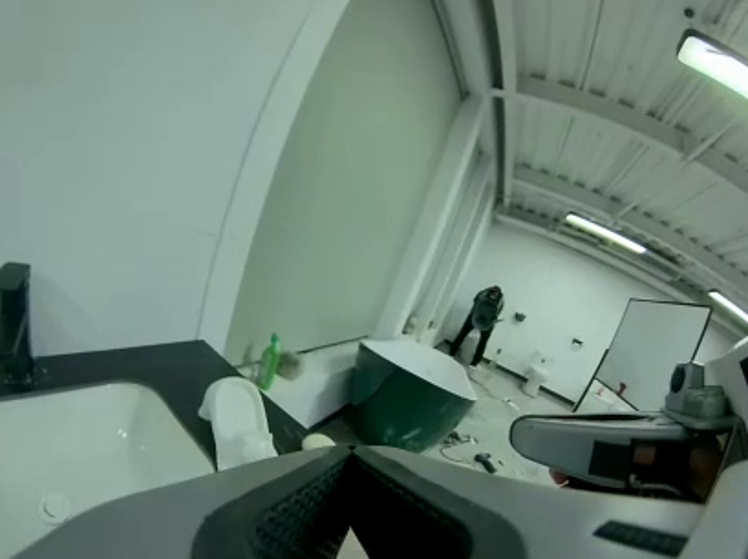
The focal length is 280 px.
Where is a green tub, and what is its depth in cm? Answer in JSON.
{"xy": [408, 388], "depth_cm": 128.8}
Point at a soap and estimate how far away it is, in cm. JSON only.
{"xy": [317, 439], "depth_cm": 42.9}
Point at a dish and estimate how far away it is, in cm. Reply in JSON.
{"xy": [238, 417], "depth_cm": 37.4}
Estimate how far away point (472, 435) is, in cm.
207.1
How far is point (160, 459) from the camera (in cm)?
33.5
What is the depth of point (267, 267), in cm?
97.5
